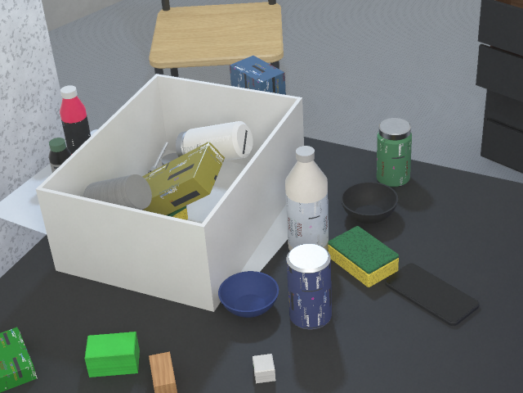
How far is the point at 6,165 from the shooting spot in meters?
2.016

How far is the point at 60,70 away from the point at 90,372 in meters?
2.791

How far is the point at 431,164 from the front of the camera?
1.754 meters

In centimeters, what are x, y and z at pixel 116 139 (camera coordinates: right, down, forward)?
(-26.1, -10.2, 165.2)

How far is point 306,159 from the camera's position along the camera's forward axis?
1456 millimetres

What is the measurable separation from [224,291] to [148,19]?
3061 millimetres

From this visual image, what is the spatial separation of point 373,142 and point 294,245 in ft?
6.096

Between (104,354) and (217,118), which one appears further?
(217,118)

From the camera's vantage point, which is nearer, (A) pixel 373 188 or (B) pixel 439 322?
(B) pixel 439 322

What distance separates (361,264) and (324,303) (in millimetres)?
125

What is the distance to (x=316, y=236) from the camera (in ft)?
5.004

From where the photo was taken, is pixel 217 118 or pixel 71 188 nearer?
pixel 71 188

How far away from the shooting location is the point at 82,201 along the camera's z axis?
1434 mm

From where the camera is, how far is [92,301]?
4.901 ft

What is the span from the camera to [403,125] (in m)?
1.652

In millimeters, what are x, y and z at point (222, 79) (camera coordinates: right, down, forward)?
(-161, -486, 3802)

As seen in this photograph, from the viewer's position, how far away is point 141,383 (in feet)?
4.405
